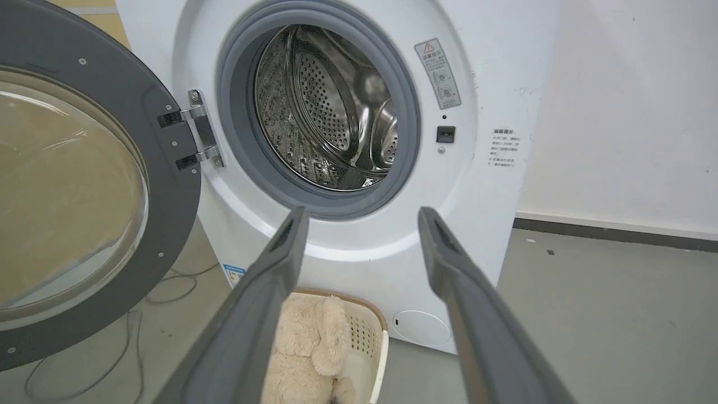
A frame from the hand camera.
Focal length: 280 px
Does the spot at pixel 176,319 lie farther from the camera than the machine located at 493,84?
yes
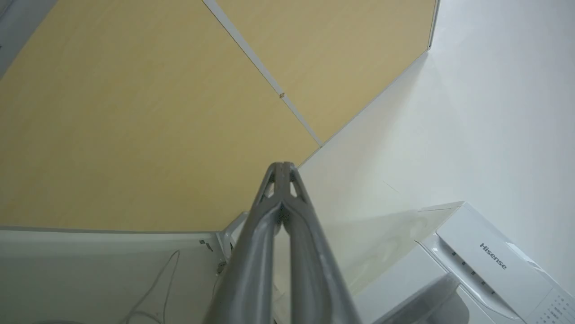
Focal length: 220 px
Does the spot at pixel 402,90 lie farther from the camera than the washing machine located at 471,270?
yes
